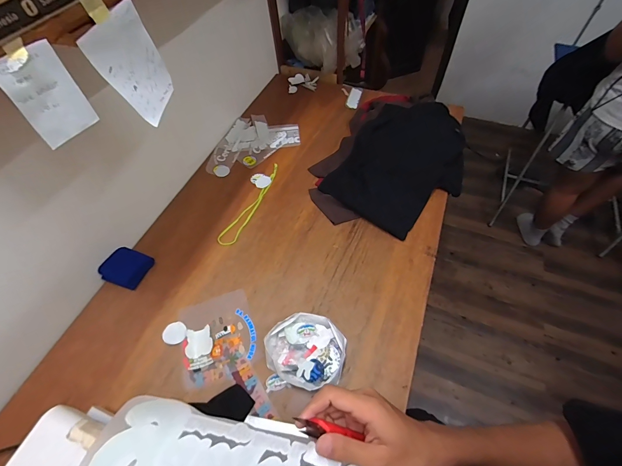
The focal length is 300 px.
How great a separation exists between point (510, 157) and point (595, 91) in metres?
0.92

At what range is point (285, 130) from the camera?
4.120 ft

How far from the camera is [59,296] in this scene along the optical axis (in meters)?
0.81

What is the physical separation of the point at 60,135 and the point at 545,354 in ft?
6.45

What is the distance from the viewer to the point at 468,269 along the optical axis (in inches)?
69.26

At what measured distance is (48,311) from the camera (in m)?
0.79

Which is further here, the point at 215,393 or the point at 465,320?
the point at 465,320

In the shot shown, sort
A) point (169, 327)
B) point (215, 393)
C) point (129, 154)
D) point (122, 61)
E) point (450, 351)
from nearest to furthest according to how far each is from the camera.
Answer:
1. point (122, 61)
2. point (215, 393)
3. point (169, 327)
4. point (129, 154)
5. point (450, 351)

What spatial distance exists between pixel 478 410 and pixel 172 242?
4.828 feet

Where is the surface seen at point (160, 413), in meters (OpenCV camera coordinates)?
(-0.114, 0.137, 0.227)

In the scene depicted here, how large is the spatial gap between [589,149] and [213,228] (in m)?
1.51

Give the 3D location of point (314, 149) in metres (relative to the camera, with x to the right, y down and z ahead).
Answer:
(0.015, -0.326, 1.168)

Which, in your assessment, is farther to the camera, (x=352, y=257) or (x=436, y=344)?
(x=436, y=344)

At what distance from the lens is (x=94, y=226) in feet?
2.86

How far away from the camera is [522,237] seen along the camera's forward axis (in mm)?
1822

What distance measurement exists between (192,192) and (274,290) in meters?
0.50

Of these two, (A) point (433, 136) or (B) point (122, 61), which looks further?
(A) point (433, 136)

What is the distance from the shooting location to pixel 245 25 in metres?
1.20

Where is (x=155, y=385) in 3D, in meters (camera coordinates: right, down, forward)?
(-0.379, 0.372, 0.728)

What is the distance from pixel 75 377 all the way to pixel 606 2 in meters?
2.74

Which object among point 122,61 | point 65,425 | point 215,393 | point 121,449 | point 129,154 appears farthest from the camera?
point 129,154

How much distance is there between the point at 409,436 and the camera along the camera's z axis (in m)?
0.28

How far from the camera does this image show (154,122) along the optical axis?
1.664ft
